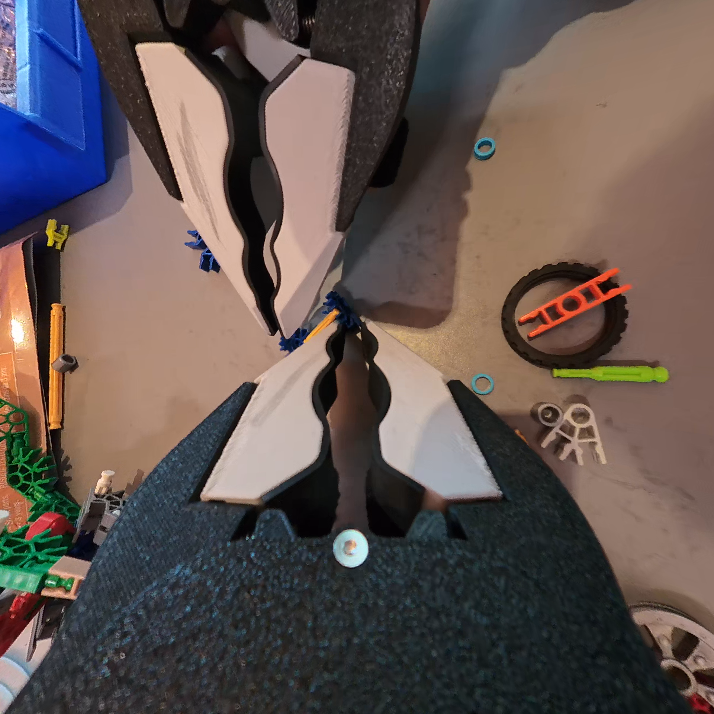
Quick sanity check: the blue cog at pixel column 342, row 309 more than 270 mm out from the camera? no
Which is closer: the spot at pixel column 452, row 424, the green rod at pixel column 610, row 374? spot at pixel column 452, row 424
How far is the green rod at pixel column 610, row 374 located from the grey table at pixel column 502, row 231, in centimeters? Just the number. 7.6
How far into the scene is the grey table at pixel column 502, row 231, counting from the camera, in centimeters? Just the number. 14.0
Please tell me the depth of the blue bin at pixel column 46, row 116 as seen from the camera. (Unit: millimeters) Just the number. 167
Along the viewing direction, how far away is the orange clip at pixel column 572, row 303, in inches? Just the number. 5.1
